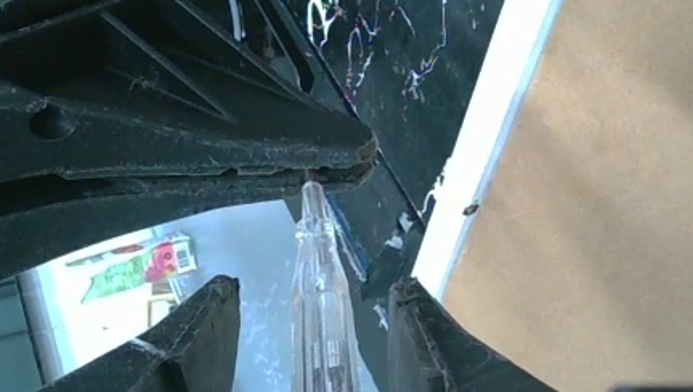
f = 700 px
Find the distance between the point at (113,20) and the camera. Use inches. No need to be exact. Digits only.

7

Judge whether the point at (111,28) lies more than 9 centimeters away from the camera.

Yes.

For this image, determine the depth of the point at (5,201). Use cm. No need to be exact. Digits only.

16

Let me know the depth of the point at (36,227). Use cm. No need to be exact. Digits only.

16

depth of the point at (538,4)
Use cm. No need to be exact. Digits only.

22

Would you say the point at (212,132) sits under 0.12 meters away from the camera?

No.

